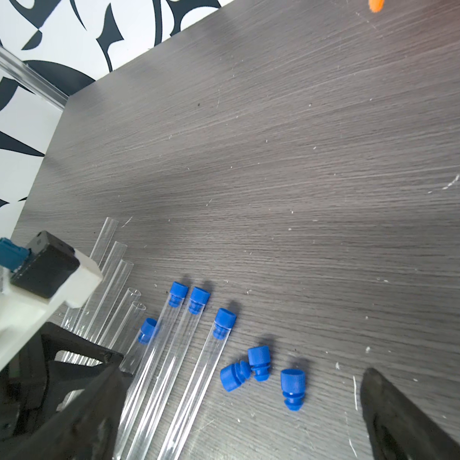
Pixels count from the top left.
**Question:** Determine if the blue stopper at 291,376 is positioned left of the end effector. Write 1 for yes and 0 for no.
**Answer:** 0

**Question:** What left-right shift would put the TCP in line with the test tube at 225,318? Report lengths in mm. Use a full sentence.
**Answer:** The sideways correction needed to align the end effector with the test tube at 225,318 is 21 millimeters to the left.

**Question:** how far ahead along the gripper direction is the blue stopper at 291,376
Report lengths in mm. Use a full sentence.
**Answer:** Measured along the approach axis, the fingertips are short of the blue stopper at 291,376 by 48 millimeters.

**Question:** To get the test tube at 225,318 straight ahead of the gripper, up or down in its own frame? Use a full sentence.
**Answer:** To aim directly at the test tube at 225,318, the end effector must shift, in its own frame, down.

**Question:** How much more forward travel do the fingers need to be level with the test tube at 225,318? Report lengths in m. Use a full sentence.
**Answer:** Along the tool axis, the test tube at 225,318 sits beyond the tool tip by 0.095 meters.

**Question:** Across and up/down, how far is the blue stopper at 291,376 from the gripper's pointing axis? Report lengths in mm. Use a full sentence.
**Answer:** The in-plane displacement from the gripper axis to the blue stopper at 291,376 amounts to 26 millimeters to the right and 64 millimeters down.

